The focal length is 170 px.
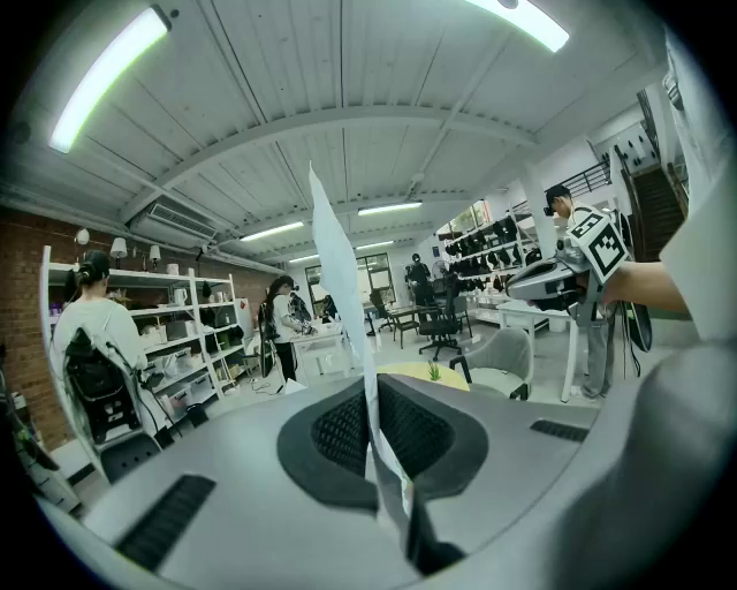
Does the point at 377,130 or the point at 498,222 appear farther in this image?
the point at 498,222

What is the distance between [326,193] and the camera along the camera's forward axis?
256.5 centimetres

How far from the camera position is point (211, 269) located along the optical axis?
2.73 m

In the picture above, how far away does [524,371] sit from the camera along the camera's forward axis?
25.98 inches

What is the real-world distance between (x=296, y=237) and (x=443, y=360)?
4.17m

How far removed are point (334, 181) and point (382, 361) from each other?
2868 mm

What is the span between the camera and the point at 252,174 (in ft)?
5.46

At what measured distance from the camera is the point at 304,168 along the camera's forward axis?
1.88 meters

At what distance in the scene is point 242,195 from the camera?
1957 millimetres

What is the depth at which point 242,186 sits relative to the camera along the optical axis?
1780 millimetres

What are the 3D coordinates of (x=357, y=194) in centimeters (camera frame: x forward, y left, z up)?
(279.4, 22.1, 172.1)

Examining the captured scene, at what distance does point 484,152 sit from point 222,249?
17.798 feet

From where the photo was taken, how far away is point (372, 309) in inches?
159.33

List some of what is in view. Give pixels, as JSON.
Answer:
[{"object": "paper", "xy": [340, 266]}]

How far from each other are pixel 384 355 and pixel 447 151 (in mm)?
3287

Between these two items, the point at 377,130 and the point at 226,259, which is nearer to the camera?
the point at 377,130

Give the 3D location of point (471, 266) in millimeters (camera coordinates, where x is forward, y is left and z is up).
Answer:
(3105, -1982, 507)

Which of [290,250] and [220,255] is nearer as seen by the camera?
[220,255]
